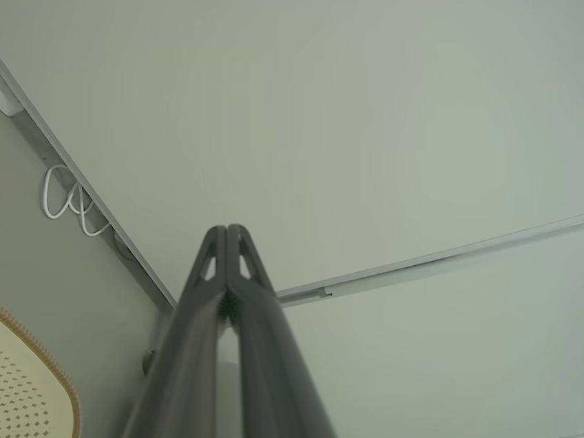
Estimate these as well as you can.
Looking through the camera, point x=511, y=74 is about 26.1 in away.
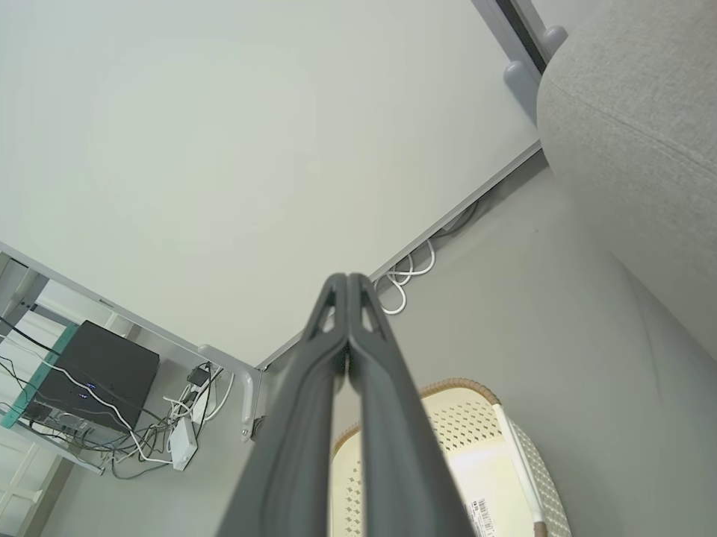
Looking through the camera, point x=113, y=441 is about 67.9 in away.
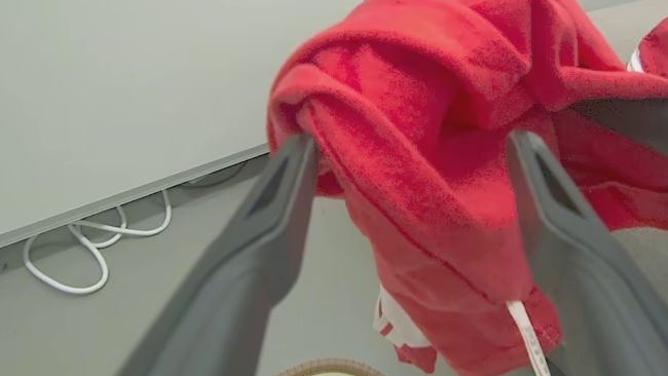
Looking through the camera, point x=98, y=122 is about 27.5 in away.
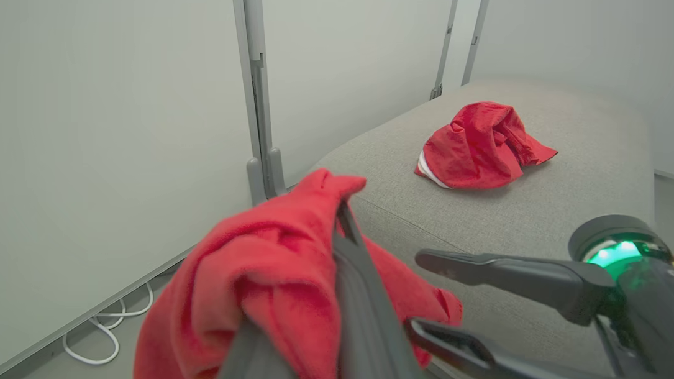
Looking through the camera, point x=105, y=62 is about 18.7 in away.
